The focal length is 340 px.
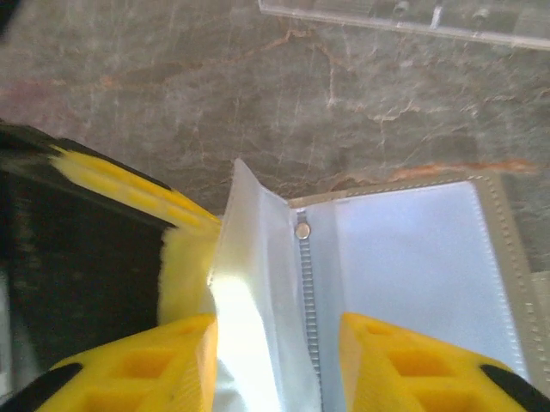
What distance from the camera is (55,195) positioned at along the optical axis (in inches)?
2.76

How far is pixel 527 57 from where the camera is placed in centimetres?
14.6

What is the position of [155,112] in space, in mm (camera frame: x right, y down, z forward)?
(-72, -53, 196)

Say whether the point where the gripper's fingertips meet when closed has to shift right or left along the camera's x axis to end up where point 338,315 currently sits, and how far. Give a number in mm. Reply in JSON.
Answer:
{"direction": "right", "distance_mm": 22}

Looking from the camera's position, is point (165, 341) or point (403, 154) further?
point (403, 154)

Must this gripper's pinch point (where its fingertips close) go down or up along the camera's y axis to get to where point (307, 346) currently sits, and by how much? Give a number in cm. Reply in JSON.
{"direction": "down", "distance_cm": 1.9}

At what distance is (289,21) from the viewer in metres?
0.190

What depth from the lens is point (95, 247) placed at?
0.246 ft

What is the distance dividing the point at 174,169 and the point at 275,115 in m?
0.060

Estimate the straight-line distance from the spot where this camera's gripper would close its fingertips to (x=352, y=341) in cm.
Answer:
2.3

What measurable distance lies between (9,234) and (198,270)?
4.1cm

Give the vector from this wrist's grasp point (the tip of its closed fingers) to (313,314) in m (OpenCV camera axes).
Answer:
(0.013, 0.008, 0.036)

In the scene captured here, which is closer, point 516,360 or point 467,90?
point 516,360

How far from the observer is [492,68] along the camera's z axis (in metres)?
0.149

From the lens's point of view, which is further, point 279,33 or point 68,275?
point 279,33

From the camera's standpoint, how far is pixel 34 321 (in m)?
0.075

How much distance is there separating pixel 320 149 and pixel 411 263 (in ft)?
0.214

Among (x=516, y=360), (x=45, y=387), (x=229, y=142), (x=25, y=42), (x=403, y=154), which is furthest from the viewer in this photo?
(x=25, y=42)

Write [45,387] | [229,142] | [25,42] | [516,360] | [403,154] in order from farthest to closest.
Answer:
[25,42] > [229,142] > [403,154] > [516,360] > [45,387]

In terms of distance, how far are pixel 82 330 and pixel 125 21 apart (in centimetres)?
22.8

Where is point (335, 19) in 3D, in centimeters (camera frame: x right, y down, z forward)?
(3.1, -10.0, 18.1)

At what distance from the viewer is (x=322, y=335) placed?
0.413ft

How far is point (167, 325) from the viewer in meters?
0.081

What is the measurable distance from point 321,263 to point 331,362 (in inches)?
1.45

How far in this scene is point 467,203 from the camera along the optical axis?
0.130 metres

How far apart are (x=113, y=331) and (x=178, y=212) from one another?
35mm

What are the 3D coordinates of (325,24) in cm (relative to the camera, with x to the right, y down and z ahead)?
(2.6, -9.8, 18.2)
